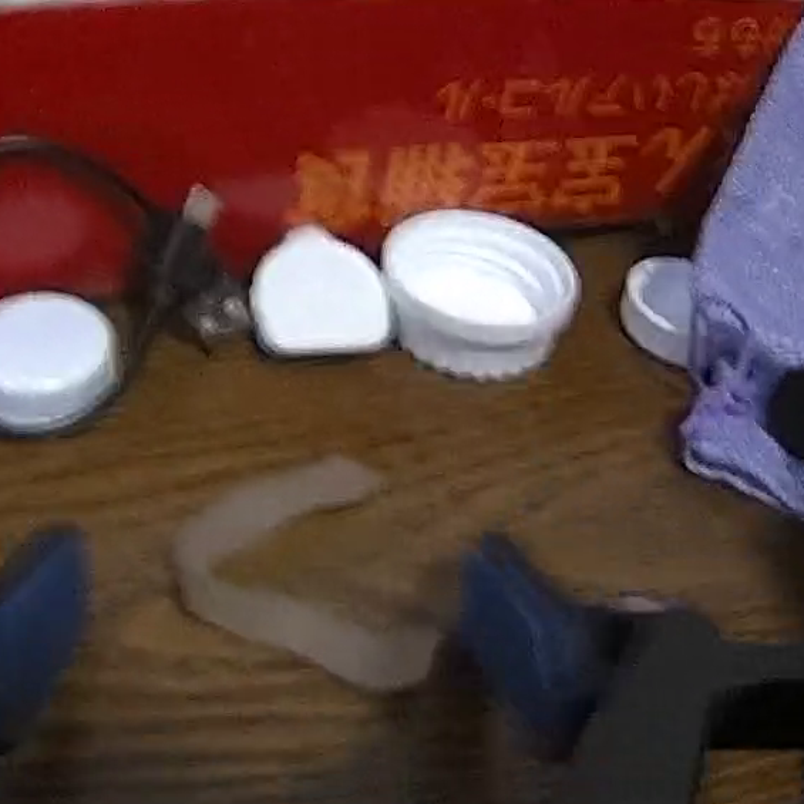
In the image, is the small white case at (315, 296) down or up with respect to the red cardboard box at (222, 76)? Down.
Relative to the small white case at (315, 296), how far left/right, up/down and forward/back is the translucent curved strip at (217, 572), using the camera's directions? Left: 1.8cm, down: 4.7cm and back: 4.1cm.
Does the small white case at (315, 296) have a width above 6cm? Nope.
